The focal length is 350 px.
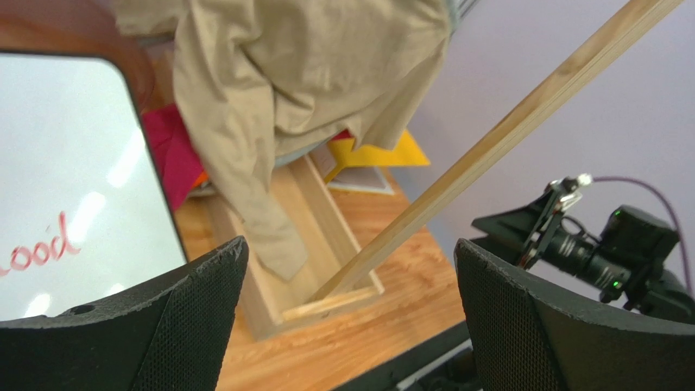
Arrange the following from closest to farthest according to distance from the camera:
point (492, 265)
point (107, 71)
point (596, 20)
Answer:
point (492, 265) < point (107, 71) < point (596, 20)

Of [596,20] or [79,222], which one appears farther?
[596,20]

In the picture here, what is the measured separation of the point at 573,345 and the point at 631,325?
0.011 metres

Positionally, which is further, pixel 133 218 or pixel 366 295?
pixel 366 295

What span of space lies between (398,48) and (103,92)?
42.5cm

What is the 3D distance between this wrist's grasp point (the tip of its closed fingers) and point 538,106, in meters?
0.267

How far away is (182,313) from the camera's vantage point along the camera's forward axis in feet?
0.300

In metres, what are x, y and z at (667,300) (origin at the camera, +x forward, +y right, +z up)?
(0.439, 0.397, -0.127)

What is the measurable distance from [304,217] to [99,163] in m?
0.392

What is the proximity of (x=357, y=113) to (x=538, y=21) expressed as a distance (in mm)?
596

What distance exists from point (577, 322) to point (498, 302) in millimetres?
37

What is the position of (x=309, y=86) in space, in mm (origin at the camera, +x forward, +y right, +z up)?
(605, -74, 193)

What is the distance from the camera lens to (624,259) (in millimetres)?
473

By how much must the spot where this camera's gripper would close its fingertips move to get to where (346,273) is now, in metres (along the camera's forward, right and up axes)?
(0.335, -0.007, -0.084)

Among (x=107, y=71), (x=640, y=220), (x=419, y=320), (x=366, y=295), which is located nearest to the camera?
(x=107, y=71)

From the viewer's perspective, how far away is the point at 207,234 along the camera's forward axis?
1.716 ft

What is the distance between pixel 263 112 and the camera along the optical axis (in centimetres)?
54.4

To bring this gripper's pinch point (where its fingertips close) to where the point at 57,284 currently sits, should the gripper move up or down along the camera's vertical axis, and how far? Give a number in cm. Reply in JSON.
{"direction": "down", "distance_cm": 5.2}

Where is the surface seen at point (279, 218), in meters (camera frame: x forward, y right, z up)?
(0.587, -0.121, -0.033)

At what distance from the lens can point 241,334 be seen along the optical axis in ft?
1.499

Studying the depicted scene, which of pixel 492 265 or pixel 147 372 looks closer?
pixel 147 372

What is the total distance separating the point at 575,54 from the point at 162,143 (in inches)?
20.45

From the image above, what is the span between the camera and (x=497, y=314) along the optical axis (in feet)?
0.341

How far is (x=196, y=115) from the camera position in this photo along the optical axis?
0.501 metres

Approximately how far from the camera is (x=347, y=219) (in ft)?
2.565

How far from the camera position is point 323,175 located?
80.3 cm

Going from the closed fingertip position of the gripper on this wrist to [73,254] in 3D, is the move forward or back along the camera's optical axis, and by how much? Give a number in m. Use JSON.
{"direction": "forward", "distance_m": 0.151}
